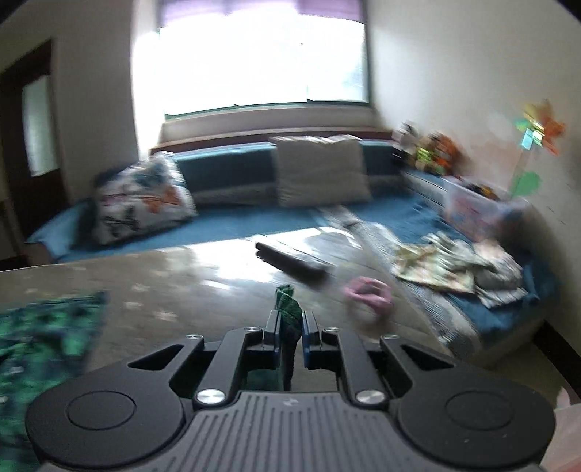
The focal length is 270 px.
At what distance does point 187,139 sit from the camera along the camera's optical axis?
7.031ft

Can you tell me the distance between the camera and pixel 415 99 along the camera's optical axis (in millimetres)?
1700

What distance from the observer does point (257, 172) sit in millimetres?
1758

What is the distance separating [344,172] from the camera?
1.681 metres

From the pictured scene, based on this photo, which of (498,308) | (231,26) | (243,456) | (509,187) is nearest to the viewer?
(243,456)

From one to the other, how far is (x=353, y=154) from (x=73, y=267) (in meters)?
1.621

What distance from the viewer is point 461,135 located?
1311 mm

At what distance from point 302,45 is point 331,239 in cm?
244.6

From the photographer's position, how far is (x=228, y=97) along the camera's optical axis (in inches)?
89.70

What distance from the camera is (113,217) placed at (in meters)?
1.344

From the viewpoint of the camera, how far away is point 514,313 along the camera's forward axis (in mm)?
635

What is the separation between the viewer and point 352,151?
167.6cm

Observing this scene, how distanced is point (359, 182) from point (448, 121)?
73.7 centimetres

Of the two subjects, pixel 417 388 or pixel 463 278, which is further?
pixel 463 278

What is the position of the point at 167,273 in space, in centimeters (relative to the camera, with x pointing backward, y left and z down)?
(-43.6, 21.4, 6.2)

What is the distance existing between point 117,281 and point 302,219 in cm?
115.1

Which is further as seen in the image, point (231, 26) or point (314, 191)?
point (231, 26)

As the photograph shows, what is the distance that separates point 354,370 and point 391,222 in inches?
54.42

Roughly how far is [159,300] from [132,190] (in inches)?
54.07

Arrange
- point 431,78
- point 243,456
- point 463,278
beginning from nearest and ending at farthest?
point 243,456
point 463,278
point 431,78

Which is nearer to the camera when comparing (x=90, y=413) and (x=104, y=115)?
(x=90, y=413)

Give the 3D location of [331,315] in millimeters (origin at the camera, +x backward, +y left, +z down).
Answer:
(-329, -52, 100)

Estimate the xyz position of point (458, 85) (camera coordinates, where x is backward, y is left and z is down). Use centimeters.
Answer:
(-121.3, -99.7, -92.2)
